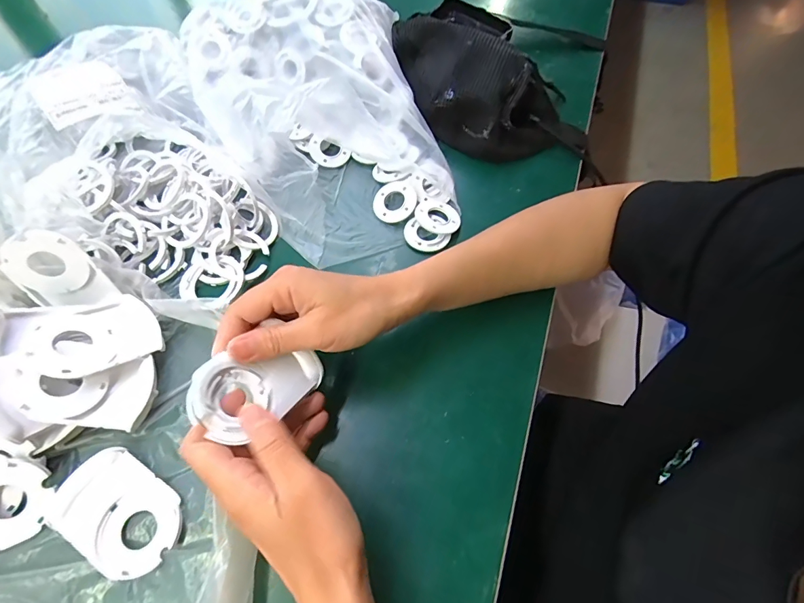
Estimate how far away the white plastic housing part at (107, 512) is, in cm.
27.7
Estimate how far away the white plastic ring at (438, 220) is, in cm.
40.3
